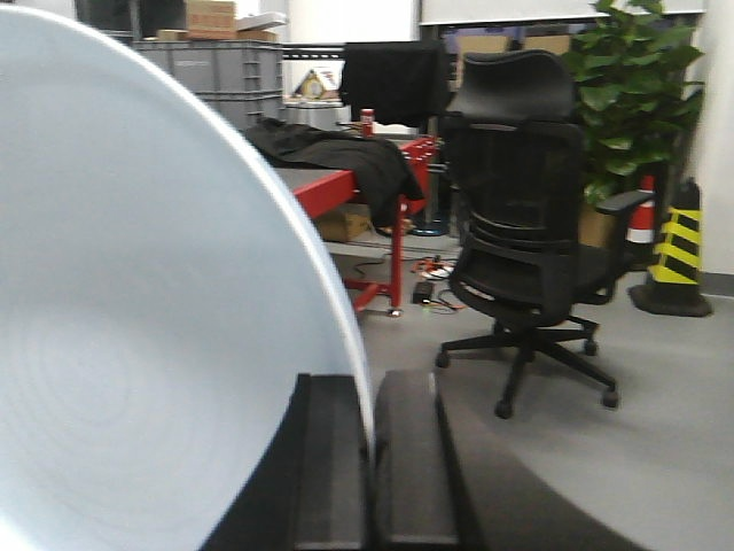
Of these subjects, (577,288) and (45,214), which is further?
(577,288)

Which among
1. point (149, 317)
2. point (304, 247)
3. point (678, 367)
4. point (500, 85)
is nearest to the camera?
point (304, 247)

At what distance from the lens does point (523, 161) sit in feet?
5.595

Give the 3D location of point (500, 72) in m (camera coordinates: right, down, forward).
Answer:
(0.386, -0.518, 1.634)

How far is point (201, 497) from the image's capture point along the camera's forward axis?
146 millimetres

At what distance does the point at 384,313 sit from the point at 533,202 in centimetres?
108.0

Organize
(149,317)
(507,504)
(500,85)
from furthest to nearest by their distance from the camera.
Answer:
(500,85)
(149,317)
(507,504)

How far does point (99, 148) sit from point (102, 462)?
0.083m

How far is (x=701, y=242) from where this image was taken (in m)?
2.533

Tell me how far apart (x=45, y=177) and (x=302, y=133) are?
2.064 m

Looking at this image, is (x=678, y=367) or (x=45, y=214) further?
(x=678, y=367)

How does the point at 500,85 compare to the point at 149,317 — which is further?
the point at 500,85

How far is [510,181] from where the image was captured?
176.2cm

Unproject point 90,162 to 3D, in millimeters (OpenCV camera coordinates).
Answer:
(-68, -23, 143)

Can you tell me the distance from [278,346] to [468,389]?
198.3cm

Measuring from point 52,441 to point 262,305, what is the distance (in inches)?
3.07

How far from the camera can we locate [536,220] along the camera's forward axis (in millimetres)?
1758

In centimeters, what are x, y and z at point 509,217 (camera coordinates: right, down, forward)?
(46.1, -11.9, 181.9)

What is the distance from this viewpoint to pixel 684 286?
2.587 metres

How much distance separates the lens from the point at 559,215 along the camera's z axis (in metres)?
1.704

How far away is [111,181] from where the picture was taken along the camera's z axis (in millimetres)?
142

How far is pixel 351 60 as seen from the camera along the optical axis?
2.633 metres

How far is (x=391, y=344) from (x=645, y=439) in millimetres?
970
